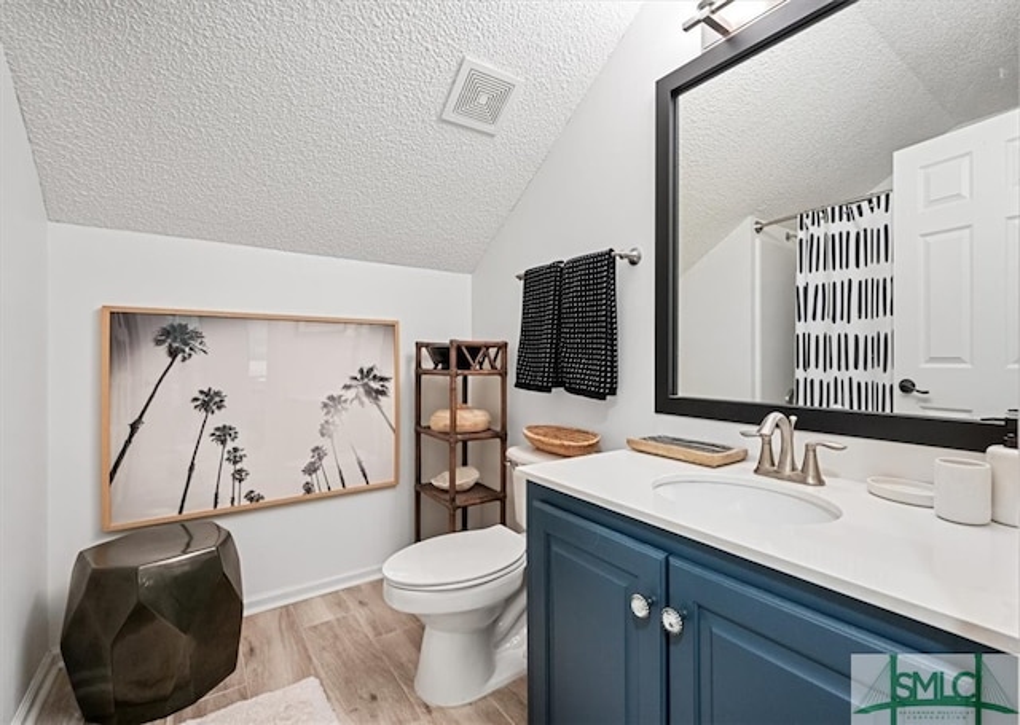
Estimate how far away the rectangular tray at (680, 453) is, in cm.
134.6
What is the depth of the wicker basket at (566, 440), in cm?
173.8
